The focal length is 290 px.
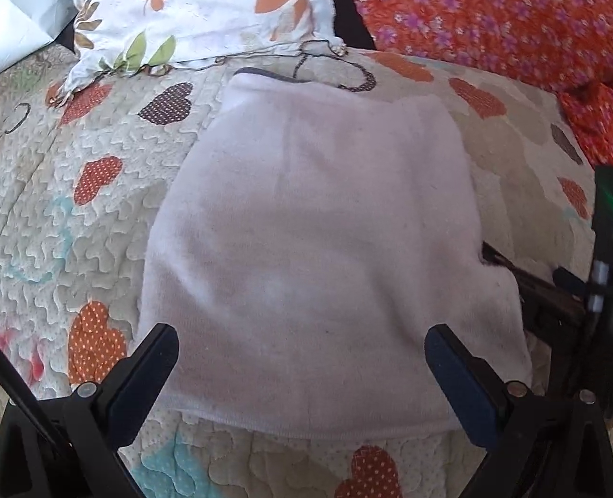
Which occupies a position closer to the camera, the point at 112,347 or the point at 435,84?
the point at 112,347

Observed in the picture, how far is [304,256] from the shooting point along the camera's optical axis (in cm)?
14.6

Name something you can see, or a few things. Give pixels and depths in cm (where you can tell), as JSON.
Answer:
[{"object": "heart-patterned quilt", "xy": [45, 217]}, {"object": "thin dark cord", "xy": [315, 41]}, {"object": "pale pink small garment", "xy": [320, 245], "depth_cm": 14.7}]

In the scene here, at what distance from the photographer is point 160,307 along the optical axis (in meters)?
0.136

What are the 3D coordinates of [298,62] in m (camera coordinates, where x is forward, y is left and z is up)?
(0.317, 0.010, 0.236)

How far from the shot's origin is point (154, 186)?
222 millimetres

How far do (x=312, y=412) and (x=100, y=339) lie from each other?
0.145m

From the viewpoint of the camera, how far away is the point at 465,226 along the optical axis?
154mm

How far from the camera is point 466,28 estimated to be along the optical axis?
1.067 ft

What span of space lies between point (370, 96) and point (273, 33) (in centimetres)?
16.4

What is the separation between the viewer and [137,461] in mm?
116

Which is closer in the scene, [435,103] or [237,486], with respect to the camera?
[237,486]

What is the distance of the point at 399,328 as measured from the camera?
0.454 ft

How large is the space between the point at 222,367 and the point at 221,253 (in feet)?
0.189

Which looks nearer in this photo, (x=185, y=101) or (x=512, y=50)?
(x=185, y=101)

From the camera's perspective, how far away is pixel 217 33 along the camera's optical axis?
0.289 m

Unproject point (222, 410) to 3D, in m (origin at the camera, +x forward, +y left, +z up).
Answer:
(0.124, 0.041, -0.080)

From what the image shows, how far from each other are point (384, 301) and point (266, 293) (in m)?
0.058
